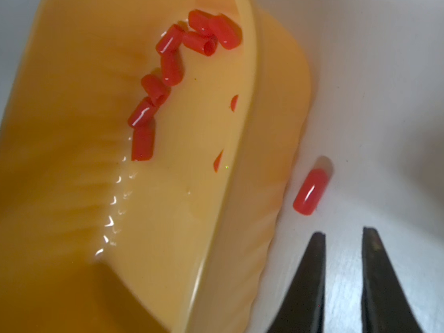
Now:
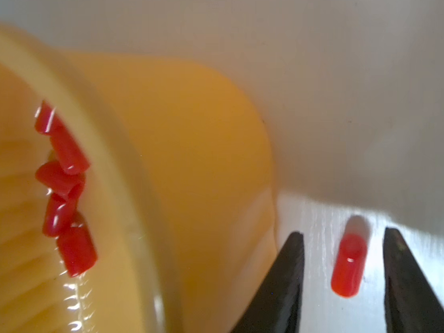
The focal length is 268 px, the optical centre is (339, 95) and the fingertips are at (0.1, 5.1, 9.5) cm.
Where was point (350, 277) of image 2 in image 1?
[310, 201]
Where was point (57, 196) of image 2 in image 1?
[149, 100]
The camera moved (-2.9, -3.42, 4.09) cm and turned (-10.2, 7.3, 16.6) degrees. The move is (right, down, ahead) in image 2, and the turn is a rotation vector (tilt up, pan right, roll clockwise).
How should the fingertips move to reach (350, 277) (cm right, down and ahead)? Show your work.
In image 1: (310, 201)
Lens distortion: small
Without the rotation = (310, 201) rotated by (10.2, -7.3, -16.6) degrees = (302, 159)
Shift in y = 159 − 277 = -118 px
Pixels from centre = 159 − 95 = 64 px
Depth = (focal length × move down − pixels from centre × move ahead) / shift = (268 × (-3.42) − 64 × 4.09) / (-118) = (-916.56 − 261.76) / (-118) = -1178.32 / (-118) = 10.0 cm
Right of the camera ≈ 0.4 cm
Down from the camera ≈ 6.4 cm
Offset = (right, down, depth) − fingertips = (0.4, 6.4, 10.0) − (0.1, 5.1, 9.5) = (0.3, 1.3, 0.5) cm
Between the fingers? maybe
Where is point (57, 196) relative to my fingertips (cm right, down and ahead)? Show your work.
In image 1: (149, 100)
Lens distortion: small
Without the rotation = (149, 100) rotated by (10.2, -7.3, -16.6) degrees = (98, 116)
Shift in y = 116 − 196 = -80 px
Pixels from centre = 116 − 95 = 21 px
Depth = (focal length × move down − pixels from centre × move ahead) / shift = (268 × (-3.42) − 21 × 4.09) / (-80) = (-916.56 − 85.89) / (-80) = -1002.45 / (-80) = 12.5 cm
Right of the camera ≈ -13.2 cm
Down from the camera ≈ 4.4 cm
Offset = (right, down, depth) − fingertips = (-13.2, 4.4, 12.5) − (0.1, 5.1, 9.5) = (-13.3, -0.7, 3.0) cm
Between the fingers? no
